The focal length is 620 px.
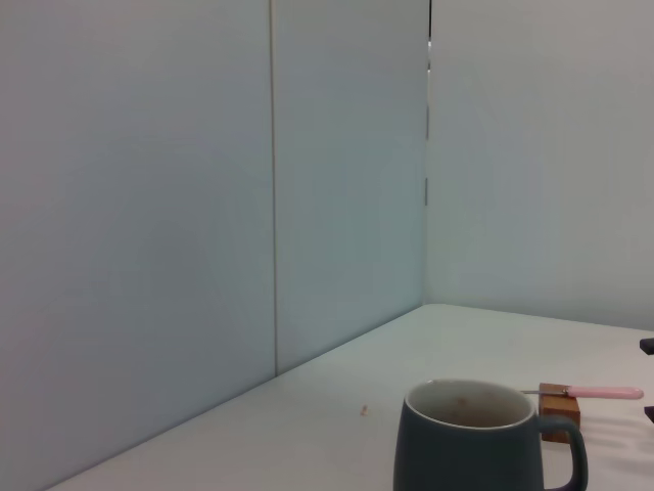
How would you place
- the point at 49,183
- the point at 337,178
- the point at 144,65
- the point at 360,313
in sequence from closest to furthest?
the point at 49,183 < the point at 144,65 < the point at 337,178 < the point at 360,313

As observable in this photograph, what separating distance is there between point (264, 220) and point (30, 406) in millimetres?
287

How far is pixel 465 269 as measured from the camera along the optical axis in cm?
98.6

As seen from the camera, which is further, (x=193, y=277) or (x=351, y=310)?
(x=351, y=310)

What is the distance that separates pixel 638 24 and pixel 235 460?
758 mm

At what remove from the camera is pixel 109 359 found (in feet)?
1.608

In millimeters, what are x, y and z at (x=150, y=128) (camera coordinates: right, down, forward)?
(-137, -97, 507)

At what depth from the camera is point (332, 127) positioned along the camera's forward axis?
0.742 m

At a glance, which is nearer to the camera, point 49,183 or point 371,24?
point 49,183

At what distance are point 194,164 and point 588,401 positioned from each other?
43.6cm

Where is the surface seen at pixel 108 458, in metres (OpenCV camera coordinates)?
(-0.167, 0.167, 0.498)

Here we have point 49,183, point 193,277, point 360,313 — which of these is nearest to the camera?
point 49,183

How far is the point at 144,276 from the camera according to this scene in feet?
1.684

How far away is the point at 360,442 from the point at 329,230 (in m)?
0.292

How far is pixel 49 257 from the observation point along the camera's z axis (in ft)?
1.444

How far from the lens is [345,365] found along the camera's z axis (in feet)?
2.355

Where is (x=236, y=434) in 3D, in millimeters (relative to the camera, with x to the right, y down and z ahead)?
(-73, 162, 542)

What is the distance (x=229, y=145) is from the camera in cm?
58.9

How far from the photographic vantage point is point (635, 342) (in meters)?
0.799

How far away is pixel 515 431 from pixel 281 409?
0.289m

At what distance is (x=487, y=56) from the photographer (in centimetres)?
93.0

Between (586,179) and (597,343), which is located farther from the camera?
(586,179)

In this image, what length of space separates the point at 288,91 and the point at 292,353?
0.946 ft
